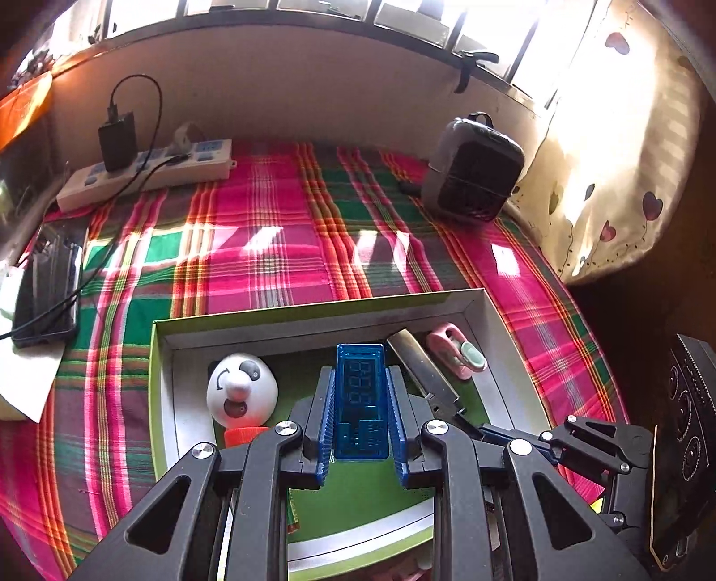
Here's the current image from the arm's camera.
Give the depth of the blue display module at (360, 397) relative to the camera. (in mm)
114 mm.
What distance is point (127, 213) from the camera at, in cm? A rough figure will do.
21 cm.
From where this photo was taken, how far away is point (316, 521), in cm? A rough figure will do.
12 cm.
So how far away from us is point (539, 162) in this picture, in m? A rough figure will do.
0.41 m.
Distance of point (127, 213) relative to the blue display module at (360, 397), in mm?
300 mm.
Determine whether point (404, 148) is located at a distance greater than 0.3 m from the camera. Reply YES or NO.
YES.
